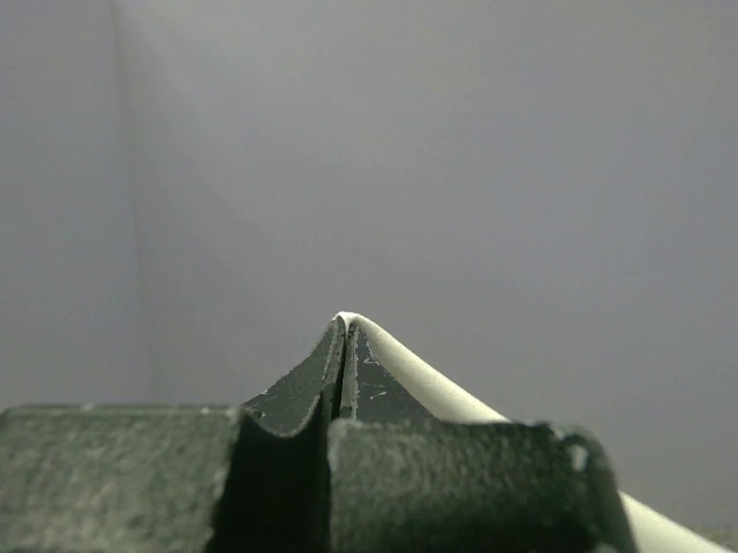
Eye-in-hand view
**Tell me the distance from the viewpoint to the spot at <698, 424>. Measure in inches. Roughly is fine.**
32 in

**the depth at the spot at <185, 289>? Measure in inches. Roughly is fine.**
28 in

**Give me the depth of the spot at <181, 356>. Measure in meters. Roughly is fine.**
0.73 m

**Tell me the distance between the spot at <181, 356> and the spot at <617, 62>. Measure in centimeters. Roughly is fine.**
79 cm

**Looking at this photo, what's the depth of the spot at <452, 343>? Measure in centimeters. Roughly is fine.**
74 cm

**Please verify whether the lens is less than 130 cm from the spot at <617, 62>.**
Yep

